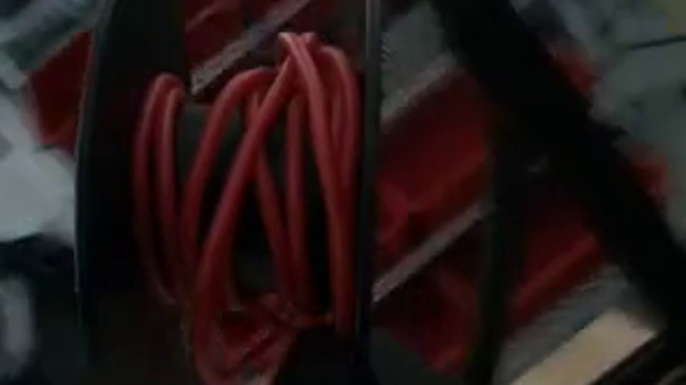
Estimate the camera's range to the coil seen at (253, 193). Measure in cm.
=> 11.1 centimeters
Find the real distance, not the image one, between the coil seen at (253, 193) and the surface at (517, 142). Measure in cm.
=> 37.3 centimeters
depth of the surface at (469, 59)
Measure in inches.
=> 17.8 inches
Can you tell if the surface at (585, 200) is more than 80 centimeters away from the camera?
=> no
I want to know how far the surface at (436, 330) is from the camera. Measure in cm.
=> 191.0 centimeters
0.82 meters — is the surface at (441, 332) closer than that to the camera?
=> no
